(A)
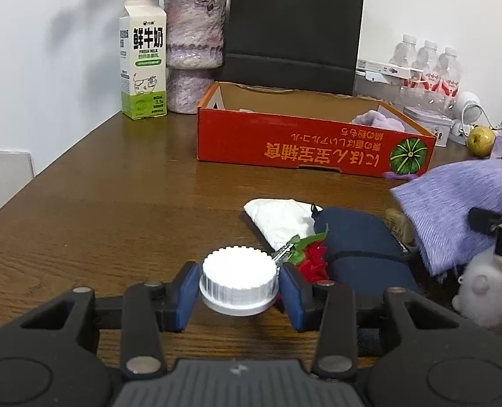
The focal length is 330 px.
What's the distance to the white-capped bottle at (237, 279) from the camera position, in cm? 14.9
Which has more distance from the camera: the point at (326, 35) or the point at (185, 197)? point at (326, 35)
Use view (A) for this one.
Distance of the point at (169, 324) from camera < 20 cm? yep
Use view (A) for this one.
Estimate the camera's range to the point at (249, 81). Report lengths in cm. 59.3
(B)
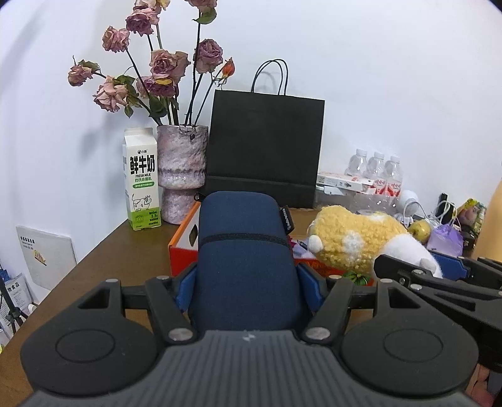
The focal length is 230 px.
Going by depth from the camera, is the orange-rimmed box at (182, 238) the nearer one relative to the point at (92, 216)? yep
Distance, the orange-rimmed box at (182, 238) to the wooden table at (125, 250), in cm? 15.1
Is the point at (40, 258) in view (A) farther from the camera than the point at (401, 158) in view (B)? nope
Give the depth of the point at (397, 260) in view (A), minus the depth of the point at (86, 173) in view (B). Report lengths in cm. -40.8
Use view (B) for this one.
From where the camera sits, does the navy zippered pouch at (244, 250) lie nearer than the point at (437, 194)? yep
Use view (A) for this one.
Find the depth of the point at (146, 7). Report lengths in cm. 50.2
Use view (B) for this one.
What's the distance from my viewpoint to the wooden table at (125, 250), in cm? 41.4
